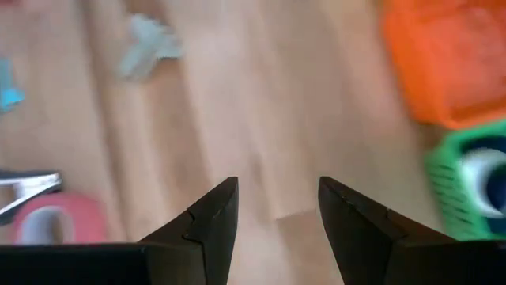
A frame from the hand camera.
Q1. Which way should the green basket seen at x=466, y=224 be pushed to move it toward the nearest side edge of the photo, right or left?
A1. right

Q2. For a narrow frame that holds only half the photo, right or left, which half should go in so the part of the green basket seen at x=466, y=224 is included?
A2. right

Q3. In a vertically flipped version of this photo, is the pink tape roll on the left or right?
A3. left

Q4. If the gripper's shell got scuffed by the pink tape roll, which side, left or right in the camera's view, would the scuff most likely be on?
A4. left

